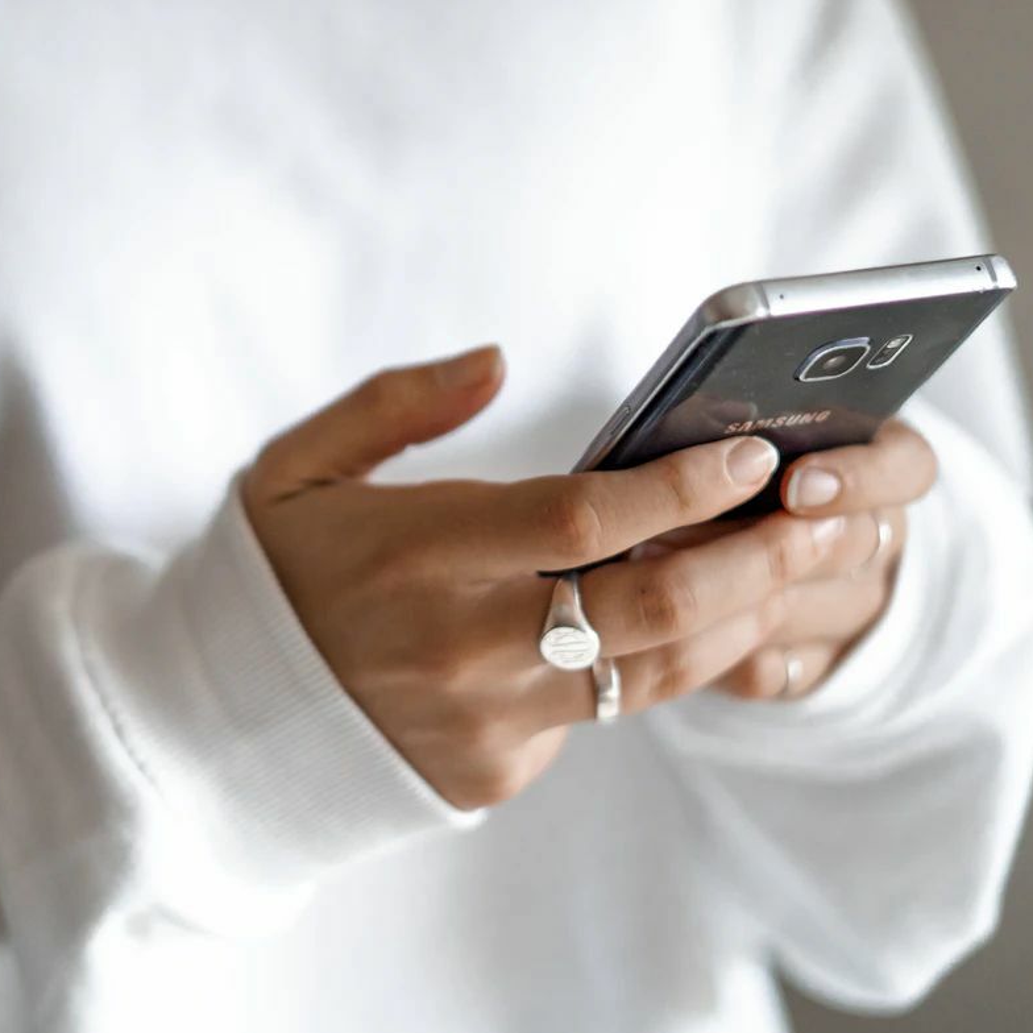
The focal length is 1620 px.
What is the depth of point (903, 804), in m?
0.546
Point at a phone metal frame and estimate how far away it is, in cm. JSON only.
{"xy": [792, 306], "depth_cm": 32.2}
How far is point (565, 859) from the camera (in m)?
0.560
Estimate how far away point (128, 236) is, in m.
0.487
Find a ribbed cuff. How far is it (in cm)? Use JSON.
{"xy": [256, 722], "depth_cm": 41.6}
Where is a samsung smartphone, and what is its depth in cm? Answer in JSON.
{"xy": [800, 360], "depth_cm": 35.0}
